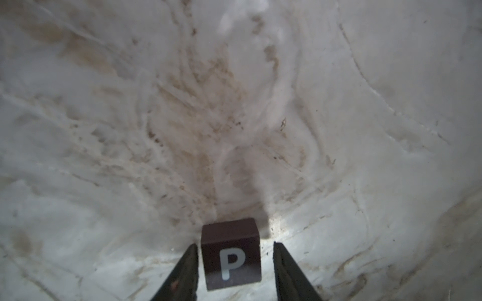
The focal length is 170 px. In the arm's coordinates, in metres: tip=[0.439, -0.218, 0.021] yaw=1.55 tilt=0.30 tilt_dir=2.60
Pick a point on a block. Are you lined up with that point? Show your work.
Block: at (230, 239)
Spot straight below the gripper: (238, 252)
Error right in the picture ≈ -0.005 m
Error up in the picture ≈ 0.014 m
Picture right, in the arm's axes = (cos(yaw), sin(yaw)) = (cos(1.55), sin(1.55)) = (0.021, 1.000)
Picture up, in the arm's axes = (-sin(yaw), cos(yaw)) = (-1.000, 0.021)
Move = error right × picture right + error up × picture up = -0.005 × (0.021, 1.000) + 0.014 × (-1.000, 0.021) = (-0.014, -0.005) m
New position = tip + move = (0.439, -0.218) + (-0.014, -0.005) = (0.425, -0.223) m
Distance to move = √((-0.014)² + (-0.005)²) = 0.015 m
Lined up (within 0.02 m)? 0.015 < 0.02, so yes
